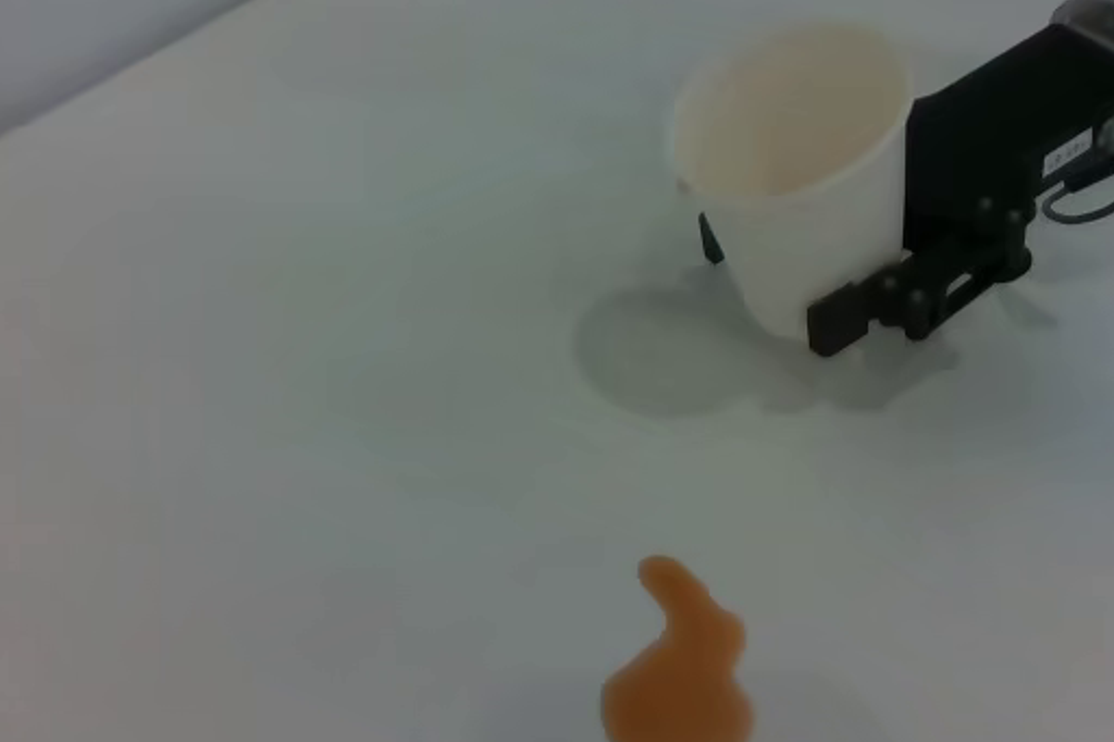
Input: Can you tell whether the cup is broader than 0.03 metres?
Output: Yes.
